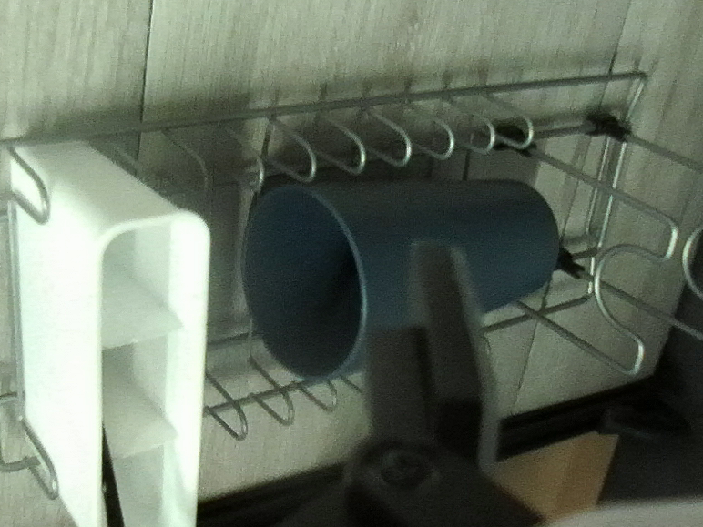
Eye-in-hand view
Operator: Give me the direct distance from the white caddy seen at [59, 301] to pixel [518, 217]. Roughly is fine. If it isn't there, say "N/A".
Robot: Approx. 9 in.
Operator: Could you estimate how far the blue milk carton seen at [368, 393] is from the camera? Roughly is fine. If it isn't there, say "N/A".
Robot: N/A
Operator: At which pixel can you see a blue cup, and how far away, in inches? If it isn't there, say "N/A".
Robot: [484, 229], 19 in
